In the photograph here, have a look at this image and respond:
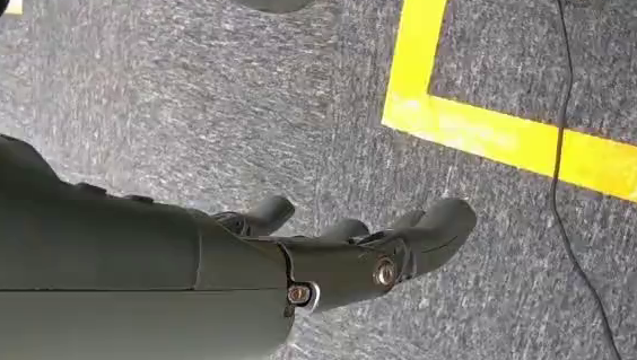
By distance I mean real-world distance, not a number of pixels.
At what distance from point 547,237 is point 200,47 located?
0.502 m

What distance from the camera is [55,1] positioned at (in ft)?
2.821

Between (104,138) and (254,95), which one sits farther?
(104,138)

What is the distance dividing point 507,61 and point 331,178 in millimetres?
245

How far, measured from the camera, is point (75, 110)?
2.916ft

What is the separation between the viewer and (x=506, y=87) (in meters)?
0.455

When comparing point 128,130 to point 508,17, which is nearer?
point 508,17

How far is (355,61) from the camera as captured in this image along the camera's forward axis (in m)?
0.544

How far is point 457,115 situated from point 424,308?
8.70 inches

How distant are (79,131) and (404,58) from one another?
651 millimetres

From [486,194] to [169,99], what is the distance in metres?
0.485

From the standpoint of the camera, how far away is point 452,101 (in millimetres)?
489

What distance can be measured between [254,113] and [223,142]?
0.076m

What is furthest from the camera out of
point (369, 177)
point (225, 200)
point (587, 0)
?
point (225, 200)

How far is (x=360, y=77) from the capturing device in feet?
1.784

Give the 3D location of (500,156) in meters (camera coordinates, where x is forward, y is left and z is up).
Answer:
(0.472, -0.179, 0.023)

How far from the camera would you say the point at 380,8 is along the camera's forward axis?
1.680 feet

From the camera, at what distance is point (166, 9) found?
2.310ft

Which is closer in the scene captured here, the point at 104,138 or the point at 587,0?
the point at 587,0

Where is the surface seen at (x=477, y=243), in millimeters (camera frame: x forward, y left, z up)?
(502, -165, -66)

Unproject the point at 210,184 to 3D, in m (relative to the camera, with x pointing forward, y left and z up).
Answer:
(0.724, 0.157, -0.006)

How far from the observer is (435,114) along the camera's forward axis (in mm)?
502

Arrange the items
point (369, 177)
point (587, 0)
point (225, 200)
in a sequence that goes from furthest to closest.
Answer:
1. point (225, 200)
2. point (369, 177)
3. point (587, 0)
